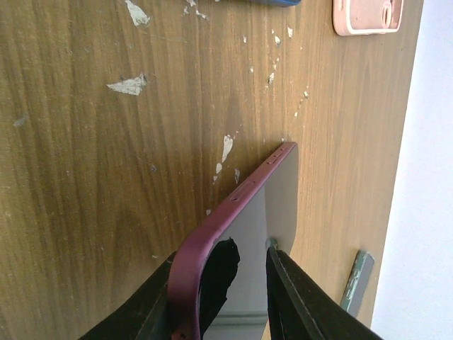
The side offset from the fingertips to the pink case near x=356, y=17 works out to 10 cm right.
